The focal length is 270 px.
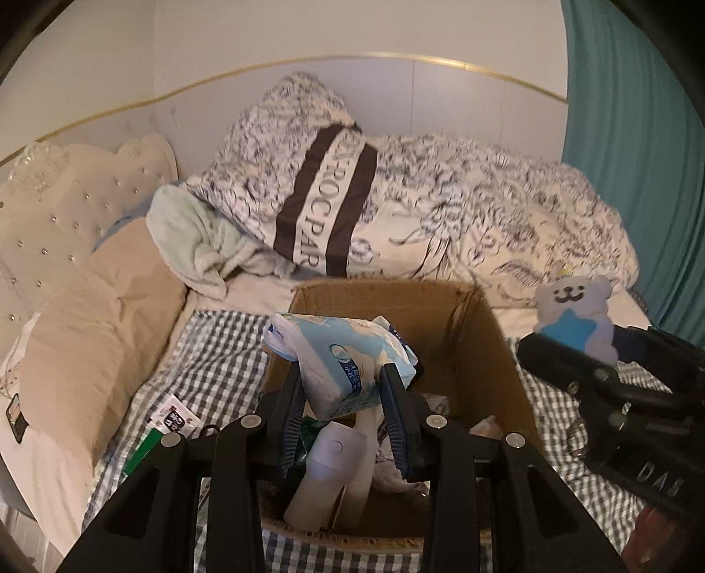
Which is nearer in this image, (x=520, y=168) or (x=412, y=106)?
(x=520, y=168)

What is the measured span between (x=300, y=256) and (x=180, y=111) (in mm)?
1313

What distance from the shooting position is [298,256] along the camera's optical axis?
1.506ft

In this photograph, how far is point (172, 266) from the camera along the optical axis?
47.0 cm

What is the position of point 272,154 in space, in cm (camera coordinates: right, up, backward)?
(-14.7, 31.3, -50.1)

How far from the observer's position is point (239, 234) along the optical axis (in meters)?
0.52

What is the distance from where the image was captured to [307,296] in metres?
0.32

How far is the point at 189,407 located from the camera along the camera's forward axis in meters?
0.33

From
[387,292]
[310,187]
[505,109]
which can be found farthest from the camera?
[505,109]

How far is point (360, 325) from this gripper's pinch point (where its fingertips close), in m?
0.03

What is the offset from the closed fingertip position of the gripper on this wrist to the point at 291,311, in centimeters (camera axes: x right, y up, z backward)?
(-5.4, 2.6, -15.7)

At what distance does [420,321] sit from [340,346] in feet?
0.84

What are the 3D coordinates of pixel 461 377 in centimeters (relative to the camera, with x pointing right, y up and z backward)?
(16.5, -10.2, -34.1)

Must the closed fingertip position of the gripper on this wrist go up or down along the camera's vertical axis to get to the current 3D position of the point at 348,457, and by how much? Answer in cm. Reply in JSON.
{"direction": "down", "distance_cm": 8.4}

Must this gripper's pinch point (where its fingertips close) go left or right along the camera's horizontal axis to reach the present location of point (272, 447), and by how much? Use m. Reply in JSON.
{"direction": "left", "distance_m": 0.020}

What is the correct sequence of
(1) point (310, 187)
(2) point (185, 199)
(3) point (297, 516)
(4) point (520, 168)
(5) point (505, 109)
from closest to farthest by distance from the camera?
(3) point (297, 516), (1) point (310, 187), (2) point (185, 199), (4) point (520, 168), (5) point (505, 109)

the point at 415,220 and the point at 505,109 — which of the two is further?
the point at 505,109

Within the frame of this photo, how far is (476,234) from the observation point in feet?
1.44

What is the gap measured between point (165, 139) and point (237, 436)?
1.68m

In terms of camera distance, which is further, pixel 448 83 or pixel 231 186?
pixel 448 83

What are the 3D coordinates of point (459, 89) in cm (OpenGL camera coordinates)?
(47.0, 85.6, -76.1)

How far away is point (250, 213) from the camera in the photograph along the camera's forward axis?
1.482ft

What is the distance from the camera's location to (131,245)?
0.46 m

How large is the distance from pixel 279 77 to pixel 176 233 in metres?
0.91

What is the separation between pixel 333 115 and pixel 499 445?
2.379 ft

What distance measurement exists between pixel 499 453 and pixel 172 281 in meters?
0.58

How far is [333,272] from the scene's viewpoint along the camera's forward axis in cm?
46.6
